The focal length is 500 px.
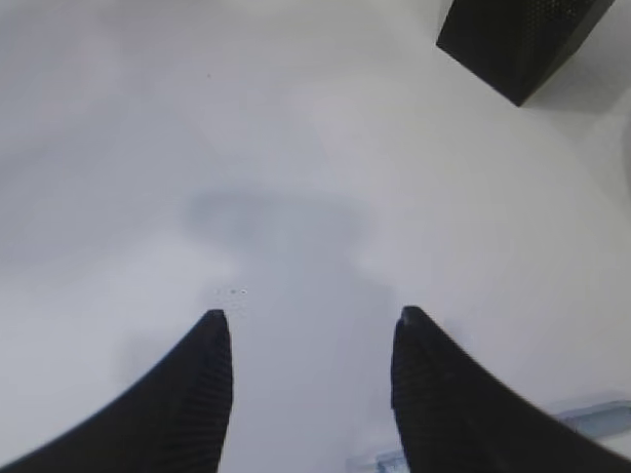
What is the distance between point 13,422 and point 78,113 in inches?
6.55

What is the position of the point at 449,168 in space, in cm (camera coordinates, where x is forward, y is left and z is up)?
(30.0, -8.0, 4.0)

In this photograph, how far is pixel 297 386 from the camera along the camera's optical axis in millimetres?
239

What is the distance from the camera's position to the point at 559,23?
0.267 meters

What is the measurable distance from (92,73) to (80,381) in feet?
0.596

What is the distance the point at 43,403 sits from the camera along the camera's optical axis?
0.225 meters

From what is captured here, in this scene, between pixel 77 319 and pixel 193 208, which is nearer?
pixel 77 319

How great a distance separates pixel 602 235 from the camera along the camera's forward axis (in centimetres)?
29.1

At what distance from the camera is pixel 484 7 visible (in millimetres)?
293

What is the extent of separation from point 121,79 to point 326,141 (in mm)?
130

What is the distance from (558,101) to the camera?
331 mm

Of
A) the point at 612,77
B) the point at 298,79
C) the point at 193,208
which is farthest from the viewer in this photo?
the point at 612,77

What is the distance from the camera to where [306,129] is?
30.1 cm

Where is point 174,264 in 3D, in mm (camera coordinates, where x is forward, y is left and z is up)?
(257, 72, -14)

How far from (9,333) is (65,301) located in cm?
2.7

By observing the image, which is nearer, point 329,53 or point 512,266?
point 512,266

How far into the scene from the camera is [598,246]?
288mm

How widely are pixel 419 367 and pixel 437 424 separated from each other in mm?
12

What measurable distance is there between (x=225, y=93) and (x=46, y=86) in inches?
4.08

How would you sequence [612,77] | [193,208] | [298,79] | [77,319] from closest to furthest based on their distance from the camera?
[77,319] < [193,208] < [298,79] < [612,77]

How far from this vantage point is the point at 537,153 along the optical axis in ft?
1.021

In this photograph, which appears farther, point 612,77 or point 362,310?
point 612,77

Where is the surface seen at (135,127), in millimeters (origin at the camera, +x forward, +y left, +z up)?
(290, 104, 63)
